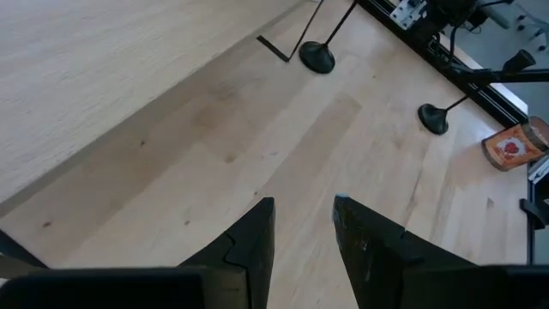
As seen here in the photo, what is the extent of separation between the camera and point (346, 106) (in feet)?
1.520

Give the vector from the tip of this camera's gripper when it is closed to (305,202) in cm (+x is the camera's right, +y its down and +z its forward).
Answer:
(2.7, 3.8, 24.2)

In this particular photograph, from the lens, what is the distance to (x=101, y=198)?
0.877 feet

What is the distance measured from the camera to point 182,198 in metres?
0.296

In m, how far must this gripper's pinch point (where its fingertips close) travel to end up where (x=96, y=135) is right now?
0.118

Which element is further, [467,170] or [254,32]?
[467,170]

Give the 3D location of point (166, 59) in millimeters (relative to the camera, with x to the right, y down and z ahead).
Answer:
(-75, -67, 188)

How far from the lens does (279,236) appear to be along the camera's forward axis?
0.318 meters

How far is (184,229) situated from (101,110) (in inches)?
6.38

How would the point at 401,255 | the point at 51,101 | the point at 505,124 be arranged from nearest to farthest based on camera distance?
1. the point at 401,255
2. the point at 51,101
3. the point at 505,124

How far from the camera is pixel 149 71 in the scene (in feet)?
0.586

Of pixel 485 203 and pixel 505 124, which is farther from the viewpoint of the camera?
pixel 505 124

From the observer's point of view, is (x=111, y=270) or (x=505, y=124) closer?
(x=111, y=270)

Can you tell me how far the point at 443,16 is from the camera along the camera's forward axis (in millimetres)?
597

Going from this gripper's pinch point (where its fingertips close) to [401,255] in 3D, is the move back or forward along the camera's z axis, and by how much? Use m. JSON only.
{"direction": "back", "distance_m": 0.048}

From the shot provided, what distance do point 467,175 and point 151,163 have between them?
0.530 meters

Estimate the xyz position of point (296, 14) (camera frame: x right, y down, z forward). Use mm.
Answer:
(38, -274, 528)

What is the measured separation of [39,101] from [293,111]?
0.311 meters

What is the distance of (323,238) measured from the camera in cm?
33.9

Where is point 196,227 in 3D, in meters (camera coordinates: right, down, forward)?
(-0.084, 0.073, 0.288)

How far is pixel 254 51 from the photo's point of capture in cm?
43.9

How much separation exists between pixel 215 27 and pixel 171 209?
0.181m

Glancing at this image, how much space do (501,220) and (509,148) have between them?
142 mm

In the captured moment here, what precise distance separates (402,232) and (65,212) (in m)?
0.289

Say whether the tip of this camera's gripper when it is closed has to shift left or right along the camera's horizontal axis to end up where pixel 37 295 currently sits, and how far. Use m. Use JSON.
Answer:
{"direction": "left", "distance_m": 0.042}

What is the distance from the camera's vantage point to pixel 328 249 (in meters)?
0.334

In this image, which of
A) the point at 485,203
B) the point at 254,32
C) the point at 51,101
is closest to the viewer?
the point at 51,101
